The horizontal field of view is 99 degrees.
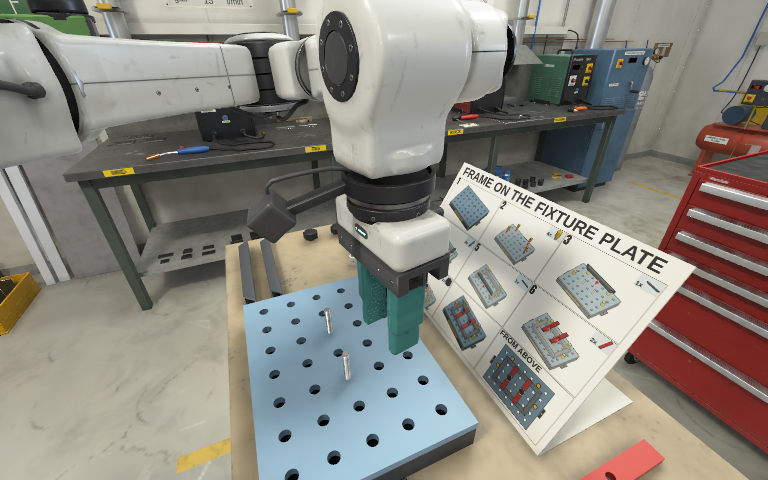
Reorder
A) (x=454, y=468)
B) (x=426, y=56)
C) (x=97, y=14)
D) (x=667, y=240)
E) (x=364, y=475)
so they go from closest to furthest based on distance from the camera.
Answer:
(x=426, y=56), (x=364, y=475), (x=454, y=468), (x=667, y=240), (x=97, y=14)

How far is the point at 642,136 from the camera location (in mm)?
4299

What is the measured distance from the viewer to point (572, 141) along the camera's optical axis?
331.9cm

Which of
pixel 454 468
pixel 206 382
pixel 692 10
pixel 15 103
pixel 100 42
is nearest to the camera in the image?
pixel 15 103

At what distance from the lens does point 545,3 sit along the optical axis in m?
2.905

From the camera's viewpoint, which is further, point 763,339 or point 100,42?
point 763,339

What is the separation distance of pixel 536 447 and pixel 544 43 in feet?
11.832

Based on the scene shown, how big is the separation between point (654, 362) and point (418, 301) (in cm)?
165.9

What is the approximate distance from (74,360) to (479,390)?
6.818 feet

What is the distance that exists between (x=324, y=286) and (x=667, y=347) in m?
1.477

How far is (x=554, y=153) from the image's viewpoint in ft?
11.615

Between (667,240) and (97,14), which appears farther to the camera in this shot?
(97,14)

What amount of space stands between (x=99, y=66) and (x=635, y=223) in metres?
3.511

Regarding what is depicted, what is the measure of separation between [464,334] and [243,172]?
242.2cm

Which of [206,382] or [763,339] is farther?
[206,382]

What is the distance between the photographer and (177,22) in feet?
6.579

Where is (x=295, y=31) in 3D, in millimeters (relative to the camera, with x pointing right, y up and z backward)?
(-571, 1344, -2126)

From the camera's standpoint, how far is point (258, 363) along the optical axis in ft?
1.694

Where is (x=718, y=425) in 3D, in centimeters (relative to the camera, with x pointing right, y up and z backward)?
(134.9, -74.8, -133.0)

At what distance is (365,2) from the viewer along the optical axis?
15.9cm

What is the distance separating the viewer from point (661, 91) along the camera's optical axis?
4.044m

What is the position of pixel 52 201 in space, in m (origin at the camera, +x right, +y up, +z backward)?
(-2.084, 0.242, -2.073)

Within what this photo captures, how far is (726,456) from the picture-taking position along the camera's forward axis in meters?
1.230
